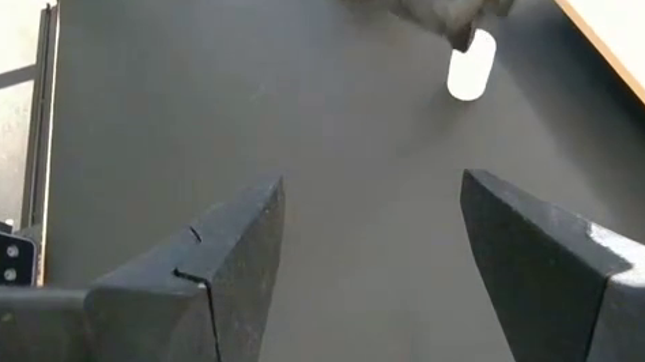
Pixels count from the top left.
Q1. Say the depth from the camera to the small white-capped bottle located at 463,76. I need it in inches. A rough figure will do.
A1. 15in.

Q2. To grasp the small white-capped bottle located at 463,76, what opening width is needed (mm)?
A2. 36mm.

